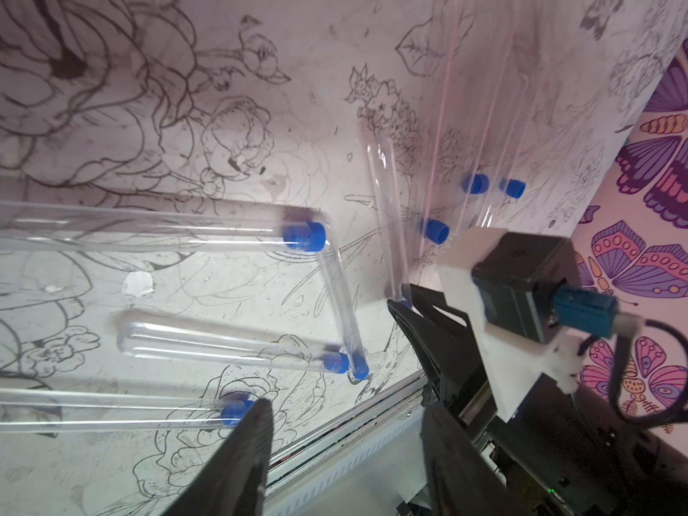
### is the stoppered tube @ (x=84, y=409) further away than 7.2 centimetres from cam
Yep.

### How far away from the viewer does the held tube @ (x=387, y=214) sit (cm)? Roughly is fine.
20 centimetres.

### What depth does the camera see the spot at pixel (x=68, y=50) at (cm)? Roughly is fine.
8 centimetres.

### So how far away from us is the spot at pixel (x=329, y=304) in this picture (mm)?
209 millimetres.

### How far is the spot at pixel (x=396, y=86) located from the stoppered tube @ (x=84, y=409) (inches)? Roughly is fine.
8 inches.

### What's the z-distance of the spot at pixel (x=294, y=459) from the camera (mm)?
289 millimetres.

